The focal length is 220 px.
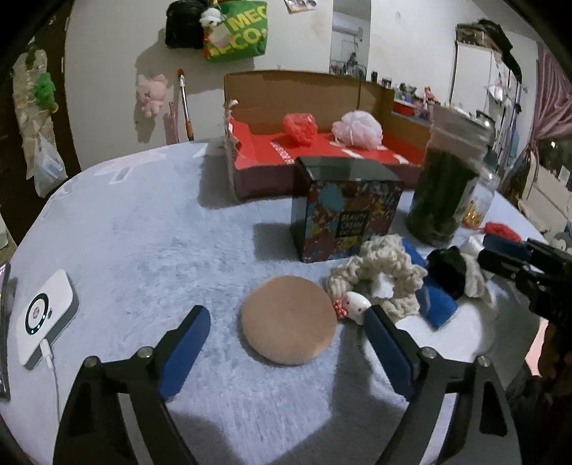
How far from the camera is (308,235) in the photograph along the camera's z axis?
0.141 meters

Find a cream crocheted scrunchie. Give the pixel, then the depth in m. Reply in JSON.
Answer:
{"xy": [386, 270], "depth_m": 0.112}

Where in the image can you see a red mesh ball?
(300, 129)

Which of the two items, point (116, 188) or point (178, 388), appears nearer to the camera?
point (178, 388)

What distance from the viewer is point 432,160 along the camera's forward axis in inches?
5.69

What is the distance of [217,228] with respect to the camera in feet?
0.585

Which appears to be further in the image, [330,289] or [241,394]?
[330,289]

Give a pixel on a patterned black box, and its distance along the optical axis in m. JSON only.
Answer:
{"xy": [345, 215], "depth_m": 0.136}

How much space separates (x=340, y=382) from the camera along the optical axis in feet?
0.312

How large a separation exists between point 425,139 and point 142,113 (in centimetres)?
140.6

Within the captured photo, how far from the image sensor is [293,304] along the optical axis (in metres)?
0.118

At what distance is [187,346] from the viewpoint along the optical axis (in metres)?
0.080

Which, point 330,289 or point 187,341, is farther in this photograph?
point 330,289

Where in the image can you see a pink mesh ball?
(358, 133)

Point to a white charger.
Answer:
[45, 317]

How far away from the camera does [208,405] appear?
0.083 m

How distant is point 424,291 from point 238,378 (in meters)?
0.127

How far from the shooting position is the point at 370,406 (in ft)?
0.276

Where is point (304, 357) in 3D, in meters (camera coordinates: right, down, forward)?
(0.009, 0.055, 0.100)

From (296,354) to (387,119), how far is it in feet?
1.671

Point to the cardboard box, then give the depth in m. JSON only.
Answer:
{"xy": [307, 89], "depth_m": 0.351}

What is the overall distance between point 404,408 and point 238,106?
0.465m

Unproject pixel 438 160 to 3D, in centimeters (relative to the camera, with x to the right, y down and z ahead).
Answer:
(12.5, -7.2, 13.8)
